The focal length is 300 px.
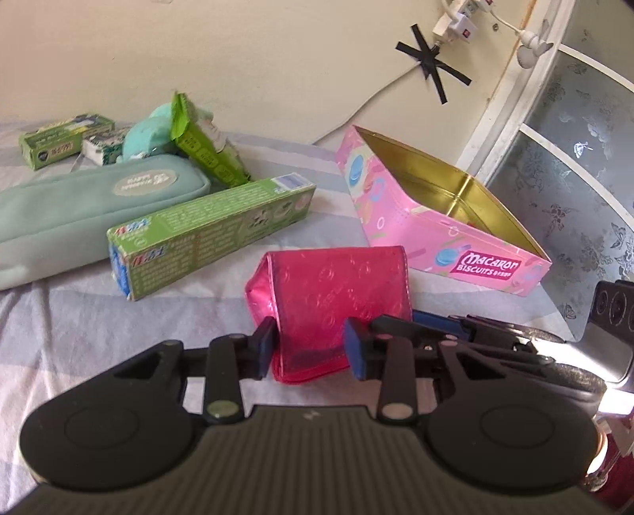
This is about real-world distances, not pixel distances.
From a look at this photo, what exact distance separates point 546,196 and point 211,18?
75.3 cm

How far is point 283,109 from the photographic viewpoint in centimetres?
46.8

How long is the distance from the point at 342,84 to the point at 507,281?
1.377 ft

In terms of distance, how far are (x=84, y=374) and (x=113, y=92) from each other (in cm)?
42.6

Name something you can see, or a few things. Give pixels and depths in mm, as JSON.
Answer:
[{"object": "mint pencil case", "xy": [91, 206], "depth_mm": 162}, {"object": "pale striped bedsheet", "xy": [79, 312], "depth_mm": 141}, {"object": "magenta wallet", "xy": [331, 293], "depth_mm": 155}, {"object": "open pink biscuit tin", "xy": [468, 237], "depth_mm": 283}, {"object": "long green toothpaste box", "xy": [206, 234], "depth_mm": 194}]

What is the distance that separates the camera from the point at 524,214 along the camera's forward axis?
0.573m

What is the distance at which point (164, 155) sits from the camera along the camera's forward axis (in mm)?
241

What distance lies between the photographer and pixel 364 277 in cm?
16.8

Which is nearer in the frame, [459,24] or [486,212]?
[459,24]

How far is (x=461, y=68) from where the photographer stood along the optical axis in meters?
0.492

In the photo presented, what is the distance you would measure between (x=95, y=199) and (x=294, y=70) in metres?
0.387

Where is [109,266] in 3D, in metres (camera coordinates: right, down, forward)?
(-0.141, 0.008, 0.176)

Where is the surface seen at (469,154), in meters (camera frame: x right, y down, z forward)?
(0.415, -0.262, 0.653)

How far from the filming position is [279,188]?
0.257 metres

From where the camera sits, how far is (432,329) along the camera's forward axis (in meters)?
0.155

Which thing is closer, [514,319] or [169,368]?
[169,368]

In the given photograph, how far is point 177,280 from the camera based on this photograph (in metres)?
0.192

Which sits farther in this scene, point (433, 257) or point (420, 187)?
point (420, 187)
